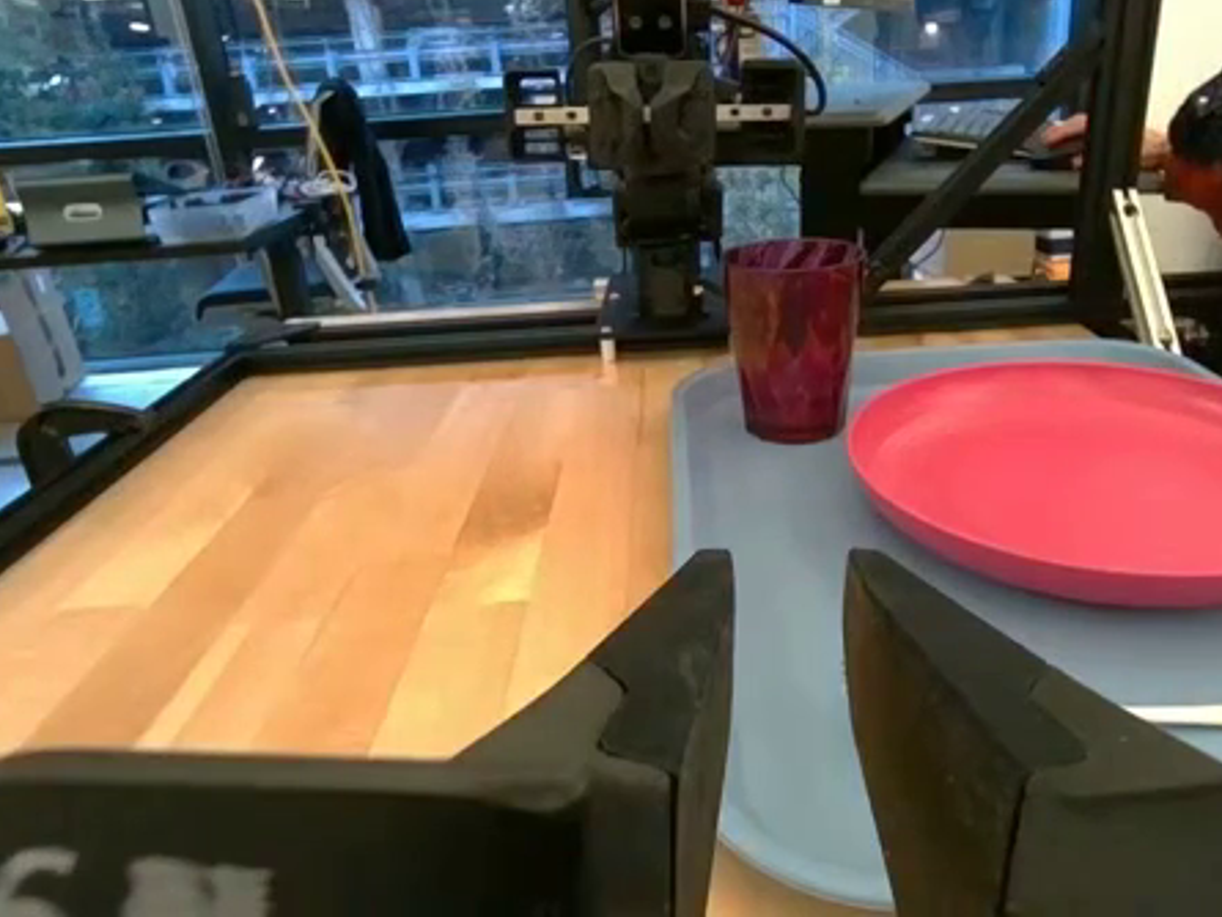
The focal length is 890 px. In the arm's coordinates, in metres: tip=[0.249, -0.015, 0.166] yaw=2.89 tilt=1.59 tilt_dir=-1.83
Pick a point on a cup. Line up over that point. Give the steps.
Cup: at (789, 275)
Where the gripper would land: below the image
Offset right in the image ≈ 0.039 m
Offset up in the image ≈ 0.421 m
Image right, in the arm's axes = (cos(yaw), sin(yaw)) = (cos(2.89), sin(2.89)) = (-0.969, 0.249)
Image up, in the arm's axes = (-sin(yaw), cos(yaw)) = (-0.249, -0.969)
Move = offset right × image right + offset up × image up = 0.039 × (-0.969, 0.249) + 0.421 × (-0.249, -0.969) = (-0.143, -0.398) m
New position = tip + move = (0.249, -0.015) + (-0.143, -0.398) = (0.106, -0.413) m
Distance to move = √((-0.143)² + (-0.398)²) = 0.423 m
Lined up before the move (within 0.02 m)? 0.423 ≥ 0.02, so no
